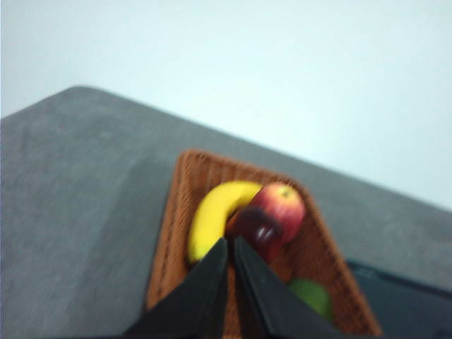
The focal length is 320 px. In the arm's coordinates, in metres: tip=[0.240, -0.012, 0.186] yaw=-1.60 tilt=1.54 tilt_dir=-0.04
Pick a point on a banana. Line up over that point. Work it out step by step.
Banana: pixel (215, 215)
Spot straight below the gripper: below the picture
Gap right in the picture ≈ 0.019 m
Gap up in the picture ≈ 0.212 m
Picture right, in the arm's axes = (cos(yaw), sin(yaw)) = (cos(-1.60), sin(-1.60)) = (-0.029, -1.000)
Picture up, in the arm's axes = (-sin(yaw), cos(yaw)) = (1.000, -0.029)
Move = gap right × picture right + gap up × picture up = 0.019 × (-0.029, -1.000) + 0.212 × (1.000, -0.029) = (0.211, -0.025) m
Target = tip + move = (0.240, -0.012) + (0.211, -0.025) = (0.451, -0.037) m
Distance to move = √(0.211² + (-0.025)²) = 0.212 m
Already lined up (within 0.02 m)? 0.212 ≥ 0.02, so no
